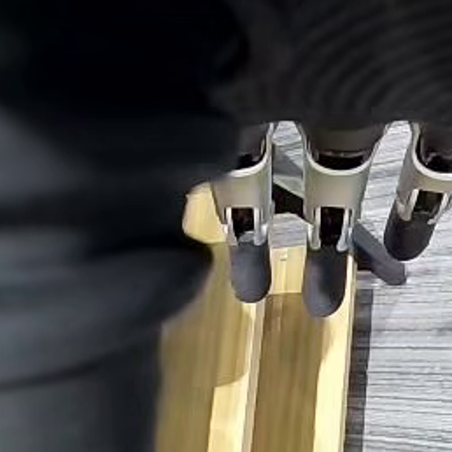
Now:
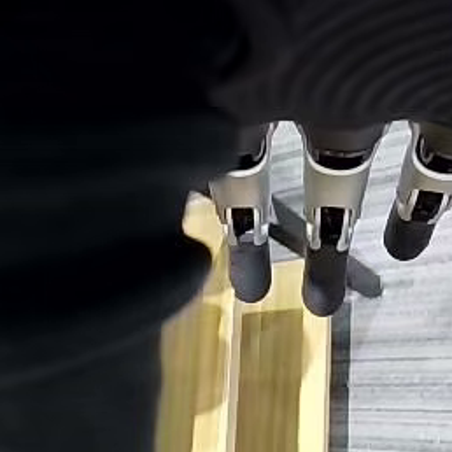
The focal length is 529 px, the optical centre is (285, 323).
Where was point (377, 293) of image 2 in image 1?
[401, 281]
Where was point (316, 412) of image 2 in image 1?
[333, 396]
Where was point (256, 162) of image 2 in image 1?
on the gripper
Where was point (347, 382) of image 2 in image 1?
[366, 369]
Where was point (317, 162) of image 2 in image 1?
on the gripper
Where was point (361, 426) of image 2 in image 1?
[378, 413]
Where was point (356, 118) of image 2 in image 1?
on the gripper
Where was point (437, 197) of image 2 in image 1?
on the gripper
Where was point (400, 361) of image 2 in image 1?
[421, 350]
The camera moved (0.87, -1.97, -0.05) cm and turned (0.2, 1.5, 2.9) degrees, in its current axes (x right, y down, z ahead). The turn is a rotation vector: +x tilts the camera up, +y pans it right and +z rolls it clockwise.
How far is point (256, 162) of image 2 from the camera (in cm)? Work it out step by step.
Match in image 1: it moves with the camera, so can't triangulate
Depth ≈ 11.4 cm
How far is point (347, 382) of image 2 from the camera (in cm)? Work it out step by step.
Match in image 1: (366, 369)
Lens distortion: small
With the camera's turn undone = (366, 369) rotated by (-0.2, -1.5, -2.9) degrees = (354, 367)
Shift in y = 367 - 382 = -15 px
Pixels from centre = 367 - 323 = 44 px
Depth = (focal length · move down - pixels from centre · move ahead) / shift = (529 · (-1.97) - 44 · (-0.05)) / (-15) = (-1042.13 - (-2.2)) / (-15) = -1039.93 / (-15) = 69.3 cm
